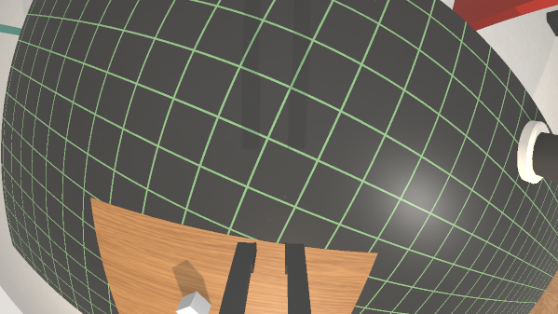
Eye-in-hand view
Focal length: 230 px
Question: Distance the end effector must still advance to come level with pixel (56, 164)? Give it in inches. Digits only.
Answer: 1.7

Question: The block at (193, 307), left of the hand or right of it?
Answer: left

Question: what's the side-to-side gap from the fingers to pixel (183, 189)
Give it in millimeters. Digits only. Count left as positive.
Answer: 85

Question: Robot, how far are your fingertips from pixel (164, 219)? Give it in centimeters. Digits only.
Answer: 11.9

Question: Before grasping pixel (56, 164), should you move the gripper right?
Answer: nope

